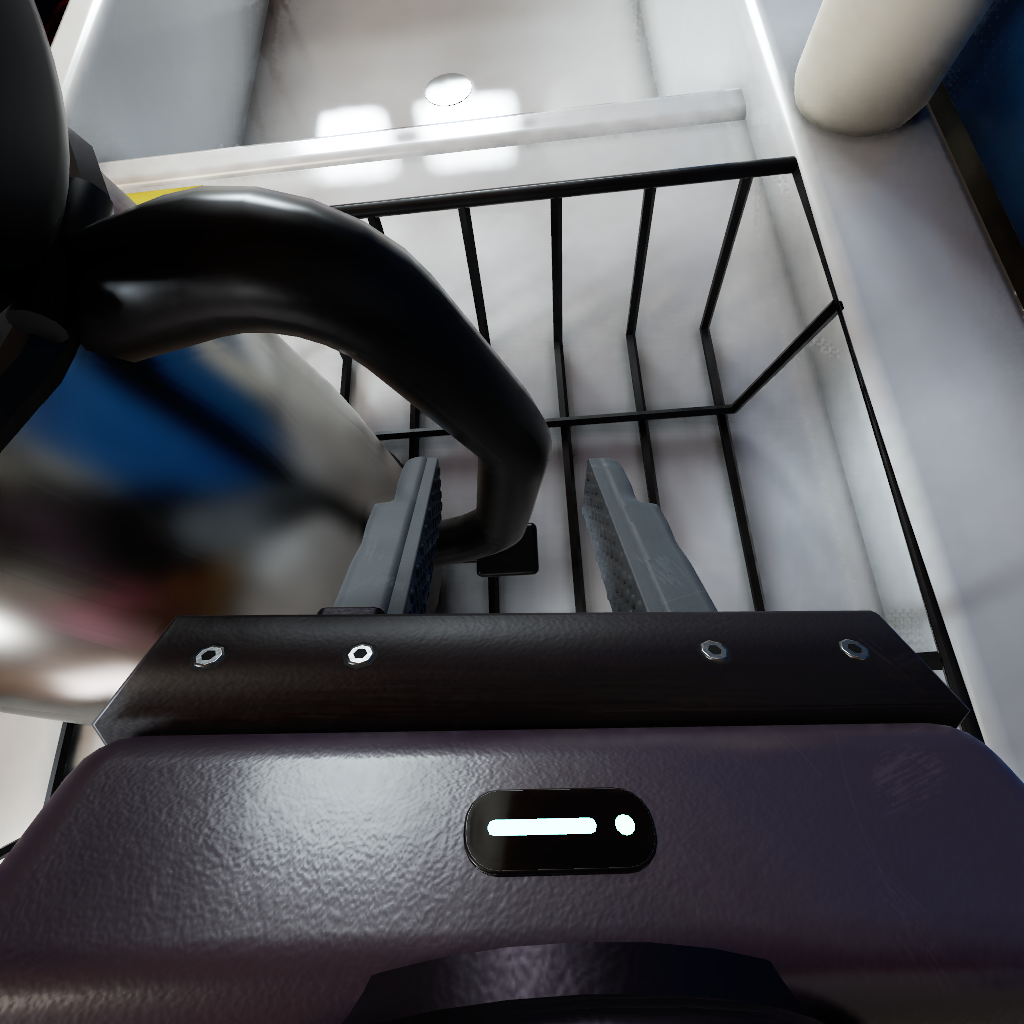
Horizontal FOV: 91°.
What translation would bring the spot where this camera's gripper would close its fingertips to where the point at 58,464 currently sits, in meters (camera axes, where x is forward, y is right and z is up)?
(-0.078, -0.078, -0.001)

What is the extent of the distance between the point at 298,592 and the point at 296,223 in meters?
0.104

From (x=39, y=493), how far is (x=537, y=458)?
0.102 m

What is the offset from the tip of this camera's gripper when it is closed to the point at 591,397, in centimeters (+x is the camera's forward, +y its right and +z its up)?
(13.7, 4.8, 6.0)

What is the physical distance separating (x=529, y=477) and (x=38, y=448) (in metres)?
0.104

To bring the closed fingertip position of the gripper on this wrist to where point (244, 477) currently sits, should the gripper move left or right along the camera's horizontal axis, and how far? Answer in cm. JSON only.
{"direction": "left", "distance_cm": 6.5}

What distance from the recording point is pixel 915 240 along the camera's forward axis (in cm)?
27.6

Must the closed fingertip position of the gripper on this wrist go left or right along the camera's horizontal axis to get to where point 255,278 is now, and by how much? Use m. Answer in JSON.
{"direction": "left", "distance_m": 0.039}

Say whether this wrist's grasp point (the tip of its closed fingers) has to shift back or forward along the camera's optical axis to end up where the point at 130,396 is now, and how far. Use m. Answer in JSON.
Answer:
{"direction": "back", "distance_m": 0.070}

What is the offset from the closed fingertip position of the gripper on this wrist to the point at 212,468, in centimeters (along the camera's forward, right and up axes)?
(-5.1, -6.8, 0.1)

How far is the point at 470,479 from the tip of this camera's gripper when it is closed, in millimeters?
129

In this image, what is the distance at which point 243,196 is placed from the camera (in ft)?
0.247

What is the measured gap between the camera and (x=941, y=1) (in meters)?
0.240

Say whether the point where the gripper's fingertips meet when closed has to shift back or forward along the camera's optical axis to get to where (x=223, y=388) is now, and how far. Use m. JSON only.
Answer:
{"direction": "back", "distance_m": 0.049}

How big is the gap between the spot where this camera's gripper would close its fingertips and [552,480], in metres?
0.124

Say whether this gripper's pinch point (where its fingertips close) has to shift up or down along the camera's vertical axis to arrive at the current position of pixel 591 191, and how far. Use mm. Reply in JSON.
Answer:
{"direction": "up", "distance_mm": 142}

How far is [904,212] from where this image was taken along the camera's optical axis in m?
0.283

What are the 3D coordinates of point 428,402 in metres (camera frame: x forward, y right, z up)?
(0.106, -0.018, 0.023)

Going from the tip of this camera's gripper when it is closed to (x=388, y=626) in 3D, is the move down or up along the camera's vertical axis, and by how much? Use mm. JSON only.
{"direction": "down", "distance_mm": 26}

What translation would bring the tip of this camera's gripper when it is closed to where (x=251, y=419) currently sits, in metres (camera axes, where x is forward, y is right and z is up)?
(-0.041, -0.064, 0.014)
